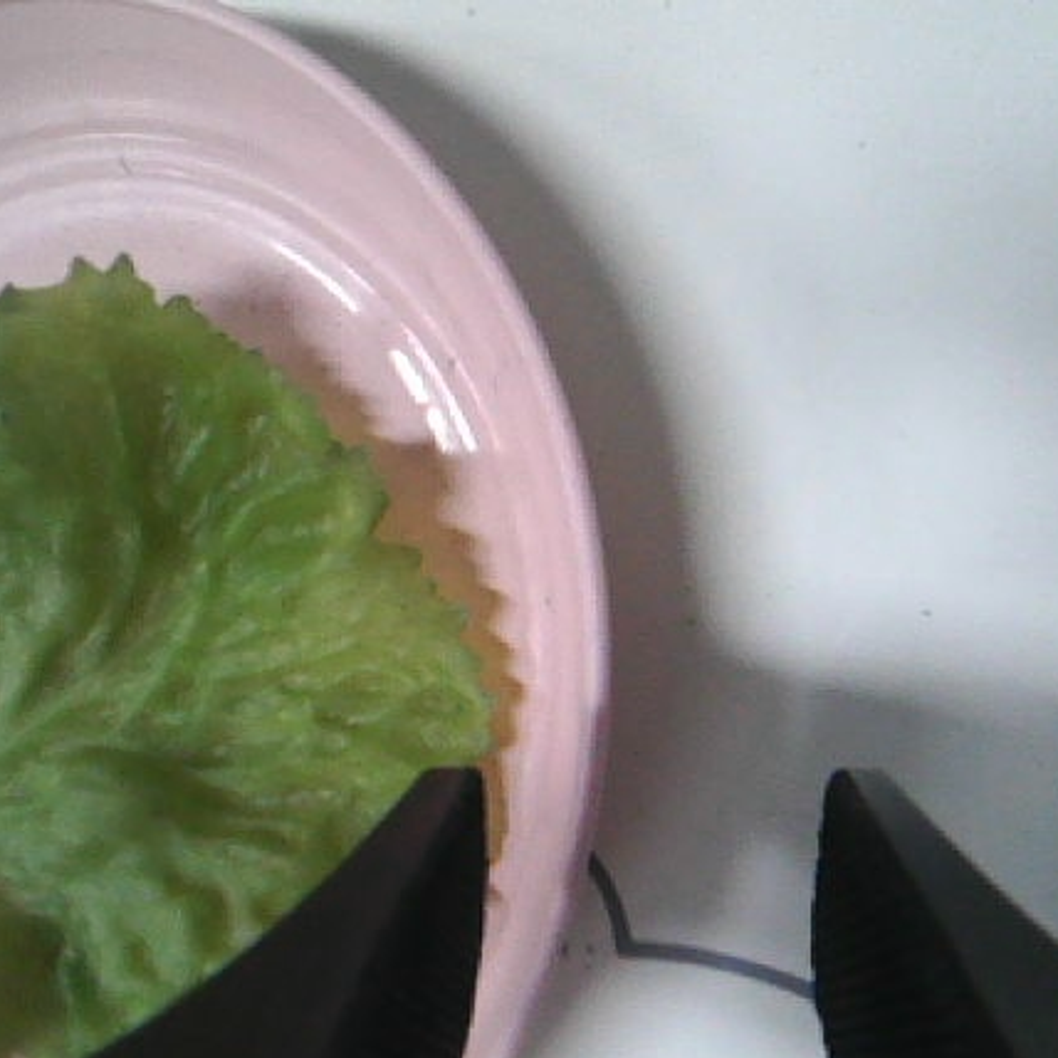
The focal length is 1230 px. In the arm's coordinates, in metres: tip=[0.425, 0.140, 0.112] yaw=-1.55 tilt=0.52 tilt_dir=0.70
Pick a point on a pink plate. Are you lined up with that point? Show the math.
Pink plate: pixel (45, 134)
Where the gripper would land: (773, 792)
Error right in the picture ≈ -0.128 m
Error up in the picture ≈ 0.103 m
Picture right, in the arm's axes = (cos(yaw), sin(yaw)) = (cos(-1.55), sin(-1.55)) = (0.021, -1.000)
Picture up, in the arm's axes = (-sin(yaw), cos(yaw)) = (1.000, 0.021)
Move = error right × picture right + error up × picture up = -0.128 × (0.021, -1.000) + 0.103 × (1.000, 0.021) = (0.100, 0.130) m
Target = tip + move = (0.425, 0.140) + (0.100, 0.130) = (0.525, 0.270) m
Distance to move = √(0.100² + 0.130²) = 0.164 m
Lined up (within 0.02 m)? 0.164 ≥ 0.02, so no
